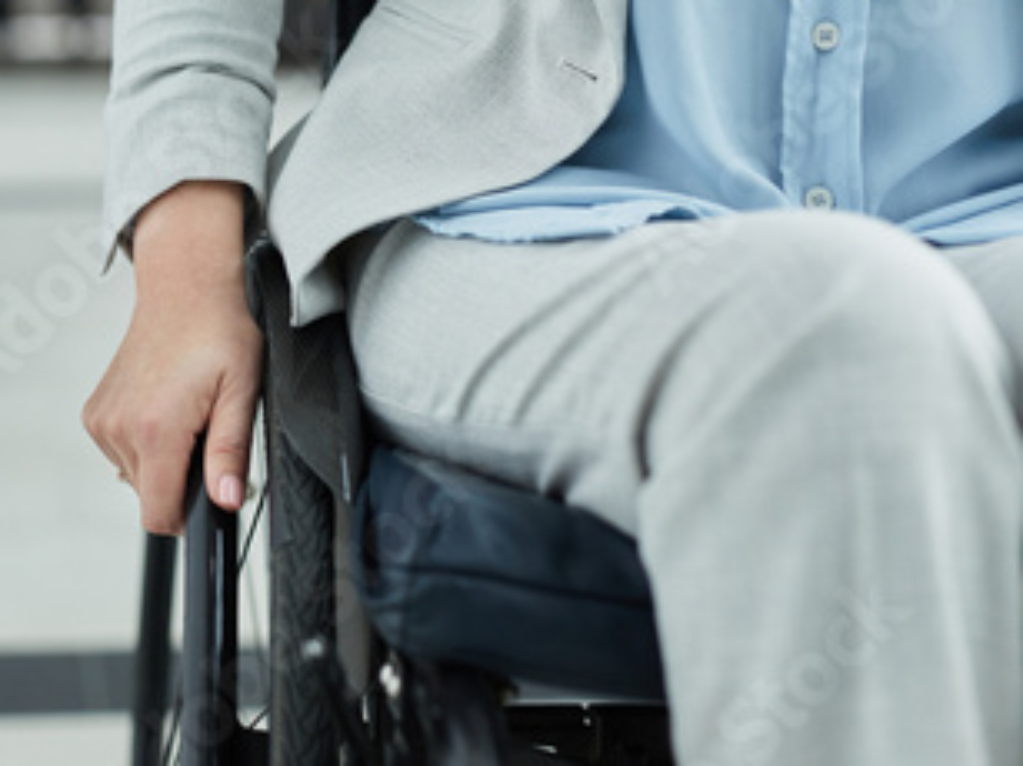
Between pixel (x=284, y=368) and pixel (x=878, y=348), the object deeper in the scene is pixel (x=284, y=368).
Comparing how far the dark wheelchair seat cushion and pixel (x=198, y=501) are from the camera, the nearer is the dark wheelchair seat cushion.
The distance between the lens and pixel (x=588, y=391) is 153 cm.
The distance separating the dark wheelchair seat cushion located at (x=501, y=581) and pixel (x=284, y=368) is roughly 27 cm.
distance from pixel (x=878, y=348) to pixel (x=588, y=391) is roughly 16 cm
